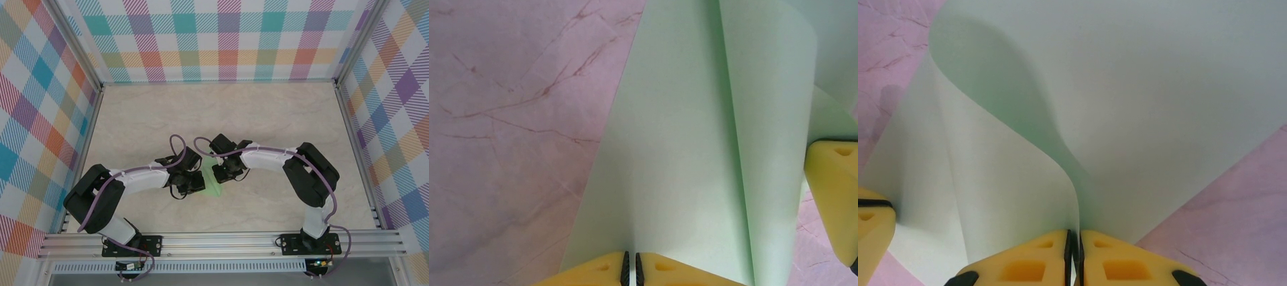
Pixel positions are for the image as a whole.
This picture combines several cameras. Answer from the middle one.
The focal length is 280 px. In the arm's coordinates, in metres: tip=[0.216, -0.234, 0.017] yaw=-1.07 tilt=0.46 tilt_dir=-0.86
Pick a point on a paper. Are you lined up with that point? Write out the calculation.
Paper: at (691, 153)
Spot straight below the gripper: (629, 262)
Offset right in the image ≈ 0.021 m
Offset up in the image ≈ 0.036 m
Image right, in the arm's axes = (cos(yaw), sin(yaw)) = (cos(-1.07), sin(-1.07)) = (0.480, -0.877)
Image up, in the arm's axes = (-sin(yaw), cos(yaw)) = (0.877, 0.480)
Move = offset right × image right + offset up × image up = 0.021 × (0.480, -0.877) + 0.036 × (0.877, 0.480) = (0.042, -0.001) m
New position = tip + move = (0.216, -0.234) + (0.042, -0.001) = (0.258, -0.235) m
Length of the move = √(0.042² + (-0.001)²) = 0.042 m
Lined up (within 0.02 m)? 0.042 ≥ 0.02, so no
